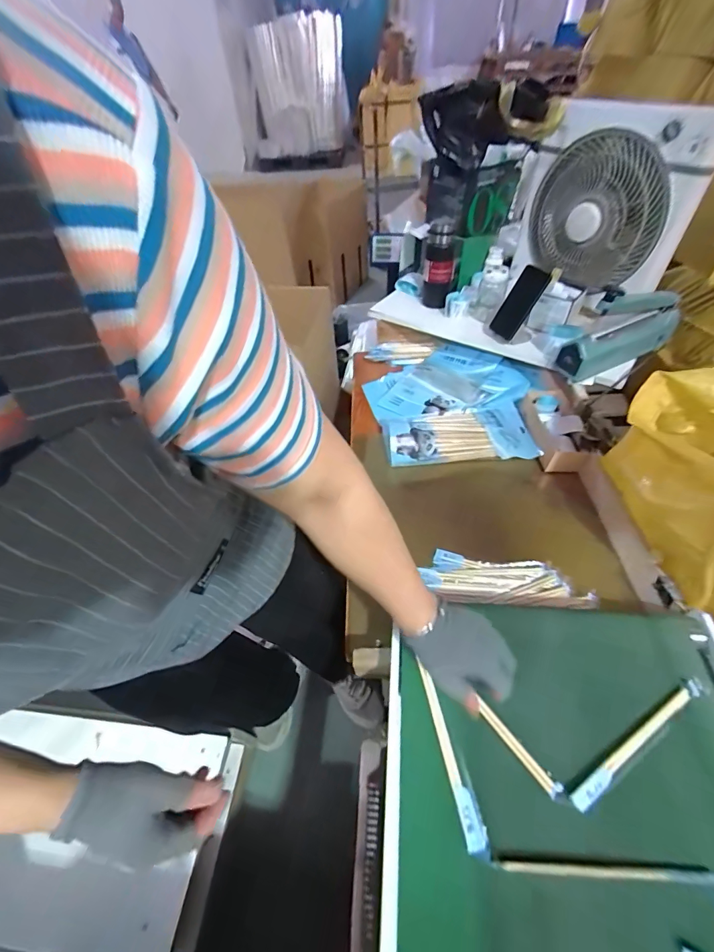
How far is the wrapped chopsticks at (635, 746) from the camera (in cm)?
43.9
